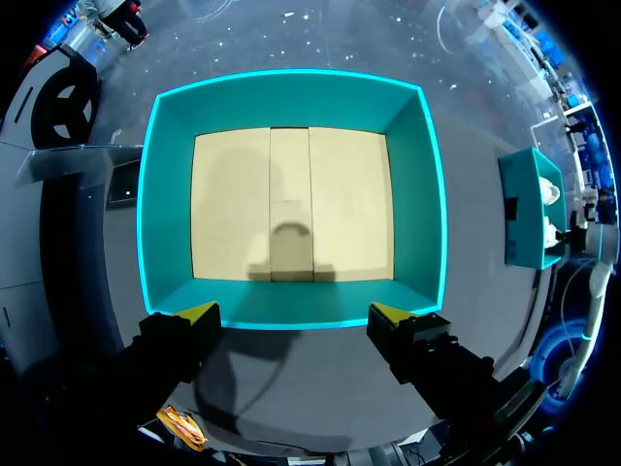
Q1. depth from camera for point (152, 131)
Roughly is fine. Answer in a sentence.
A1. Its depth is about 195 mm.

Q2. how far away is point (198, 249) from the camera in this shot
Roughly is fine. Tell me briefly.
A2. 326 mm or so.

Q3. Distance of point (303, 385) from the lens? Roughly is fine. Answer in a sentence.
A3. It's 338 mm away.

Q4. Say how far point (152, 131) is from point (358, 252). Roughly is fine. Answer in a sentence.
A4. I get 364 mm.

